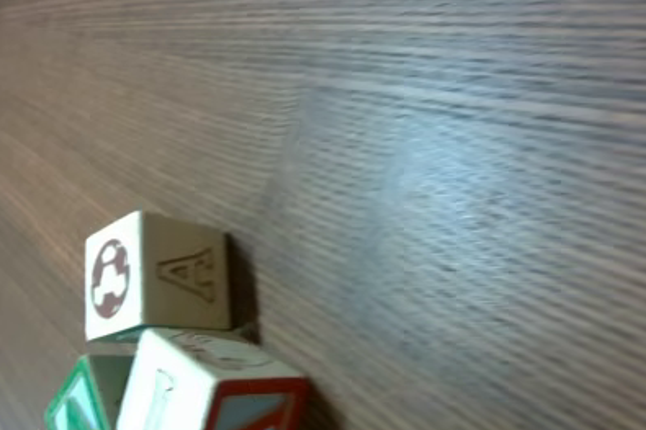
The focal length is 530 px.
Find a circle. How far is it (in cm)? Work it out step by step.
Location: (108, 291)
Opposite edges: (109, 239), (109, 318)
Apparent size = 318 - 239 = 79 px
Actual size ~ 2.1 cm
Depth = focal length * actual size / apparent size = 530 * 2.1 / 79 = 14.1 cm
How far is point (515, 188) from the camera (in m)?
0.10
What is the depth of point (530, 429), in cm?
9.4
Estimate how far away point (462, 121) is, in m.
0.11
